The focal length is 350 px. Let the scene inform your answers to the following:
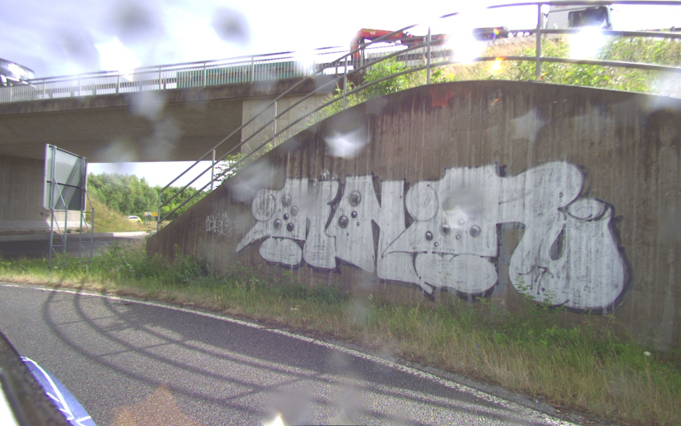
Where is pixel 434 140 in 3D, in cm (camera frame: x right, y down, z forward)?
(167, -117, 595)

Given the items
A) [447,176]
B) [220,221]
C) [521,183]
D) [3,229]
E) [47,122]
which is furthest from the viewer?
[3,229]

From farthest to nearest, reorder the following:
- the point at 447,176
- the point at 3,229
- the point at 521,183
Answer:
the point at 3,229
the point at 447,176
the point at 521,183

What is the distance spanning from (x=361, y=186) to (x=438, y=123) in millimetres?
1755

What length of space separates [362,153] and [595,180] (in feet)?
12.0

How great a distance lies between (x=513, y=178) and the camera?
5105 mm

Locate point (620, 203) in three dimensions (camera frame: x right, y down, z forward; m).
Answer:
(3.46, -0.09, 4.28)

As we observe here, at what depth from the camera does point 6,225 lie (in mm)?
24037

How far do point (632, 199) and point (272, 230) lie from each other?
6147 mm

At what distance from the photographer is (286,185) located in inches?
305

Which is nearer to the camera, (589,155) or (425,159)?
(589,155)

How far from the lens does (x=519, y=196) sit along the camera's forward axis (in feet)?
16.5

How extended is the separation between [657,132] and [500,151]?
172cm

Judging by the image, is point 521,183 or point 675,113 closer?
point 675,113

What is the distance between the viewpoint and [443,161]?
19.0 feet

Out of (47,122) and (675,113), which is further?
(47,122)

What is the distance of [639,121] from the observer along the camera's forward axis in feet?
13.8

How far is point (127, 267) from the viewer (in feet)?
30.6

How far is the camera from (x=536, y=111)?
498cm

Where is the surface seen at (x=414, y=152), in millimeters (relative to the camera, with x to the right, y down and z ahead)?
(1376, -995, 6128)

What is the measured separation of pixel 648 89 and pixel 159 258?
9761 mm

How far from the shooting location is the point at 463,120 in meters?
5.64

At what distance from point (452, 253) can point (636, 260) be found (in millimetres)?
2230
